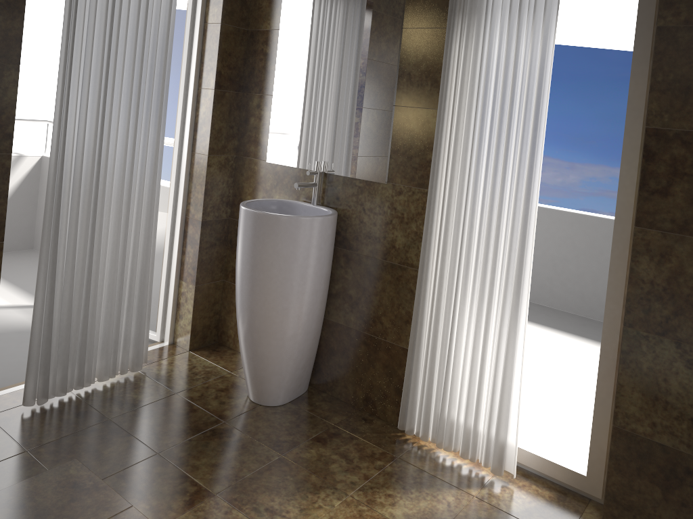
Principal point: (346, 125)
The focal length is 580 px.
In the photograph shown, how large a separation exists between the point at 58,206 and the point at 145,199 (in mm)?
443

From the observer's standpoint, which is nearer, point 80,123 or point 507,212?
point 507,212

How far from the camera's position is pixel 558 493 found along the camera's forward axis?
2.24 m

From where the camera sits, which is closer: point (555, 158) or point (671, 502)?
point (671, 502)

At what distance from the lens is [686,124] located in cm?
199

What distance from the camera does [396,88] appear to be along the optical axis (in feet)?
8.83

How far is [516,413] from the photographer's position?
2287 millimetres

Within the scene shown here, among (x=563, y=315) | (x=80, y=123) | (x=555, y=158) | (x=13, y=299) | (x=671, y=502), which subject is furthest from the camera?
(x=555, y=158)

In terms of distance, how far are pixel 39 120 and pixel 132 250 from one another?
2675 millimetres

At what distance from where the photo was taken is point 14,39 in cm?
232

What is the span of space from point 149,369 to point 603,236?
341 centimetres

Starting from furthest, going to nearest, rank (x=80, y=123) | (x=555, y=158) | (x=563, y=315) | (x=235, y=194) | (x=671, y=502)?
1. (x=555, y=158)
2. (x=563, y=315)
3. (x=235, y=194)
4. (x=80, y=123)
5. (x=671, y=502)

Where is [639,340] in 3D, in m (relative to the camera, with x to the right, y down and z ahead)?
(1.03, 0.76, 2.04)

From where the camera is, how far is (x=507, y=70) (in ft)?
7.68

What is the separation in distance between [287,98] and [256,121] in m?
0.27

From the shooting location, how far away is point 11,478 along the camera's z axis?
2.01 metres

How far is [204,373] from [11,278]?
6.74 ft

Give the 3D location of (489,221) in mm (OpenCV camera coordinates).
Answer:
(575, 387, 2349)

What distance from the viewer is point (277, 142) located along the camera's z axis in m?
3.11

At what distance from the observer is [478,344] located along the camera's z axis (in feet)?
7.71

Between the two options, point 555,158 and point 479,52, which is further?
point 555,158

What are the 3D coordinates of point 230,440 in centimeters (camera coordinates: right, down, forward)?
(-47, 128, 237)

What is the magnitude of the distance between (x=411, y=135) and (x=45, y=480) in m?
1.82
